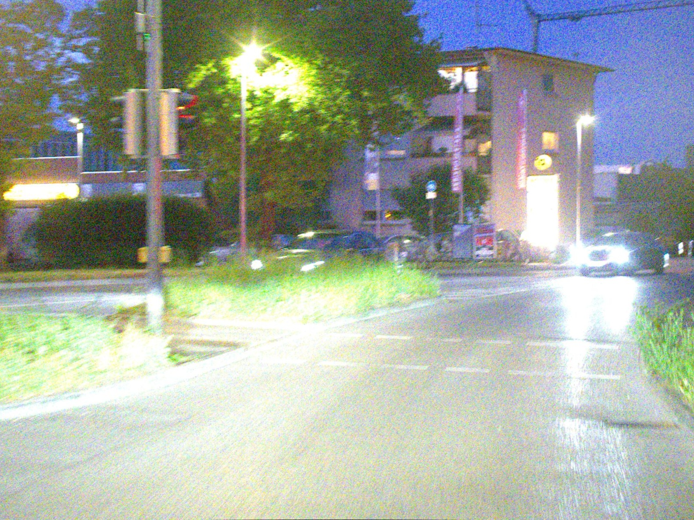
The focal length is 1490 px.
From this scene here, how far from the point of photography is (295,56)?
41.4 m

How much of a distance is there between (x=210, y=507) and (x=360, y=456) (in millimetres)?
2129

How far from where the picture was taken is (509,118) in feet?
231

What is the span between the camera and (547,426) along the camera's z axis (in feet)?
37.9

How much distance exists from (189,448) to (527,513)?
2655 millimetres

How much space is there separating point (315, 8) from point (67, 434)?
31.4 metres

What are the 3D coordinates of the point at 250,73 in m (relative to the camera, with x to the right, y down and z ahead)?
(-2.67, -5.16, 41.29)

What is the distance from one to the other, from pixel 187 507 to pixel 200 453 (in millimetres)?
1821

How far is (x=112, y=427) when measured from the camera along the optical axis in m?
10.6

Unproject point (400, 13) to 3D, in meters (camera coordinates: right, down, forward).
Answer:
(1.46, -6.69, 40.56)

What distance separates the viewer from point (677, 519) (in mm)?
7921

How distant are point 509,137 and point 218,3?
102 feet

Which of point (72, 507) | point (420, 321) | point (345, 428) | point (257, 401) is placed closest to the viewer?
point (72, 507)

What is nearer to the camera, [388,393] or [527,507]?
[527,507]

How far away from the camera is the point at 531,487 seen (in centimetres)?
881

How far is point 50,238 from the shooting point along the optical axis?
153 ft

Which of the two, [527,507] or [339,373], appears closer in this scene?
[527,507]

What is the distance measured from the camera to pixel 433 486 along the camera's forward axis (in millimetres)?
8690

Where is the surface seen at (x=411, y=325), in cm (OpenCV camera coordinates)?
(93, 94, 2135)

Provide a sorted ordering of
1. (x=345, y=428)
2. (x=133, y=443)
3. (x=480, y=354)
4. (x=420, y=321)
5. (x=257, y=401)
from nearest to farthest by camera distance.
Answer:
1. (x=133, y=443)
2. (x=345, y=428)
3. (x=257, y=401)
4. (x=480, y=354)
5. (x=420, y=321)

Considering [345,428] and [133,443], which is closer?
[133,443]

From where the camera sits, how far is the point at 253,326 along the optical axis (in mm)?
19510

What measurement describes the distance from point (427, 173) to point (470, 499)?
57482 millimetres
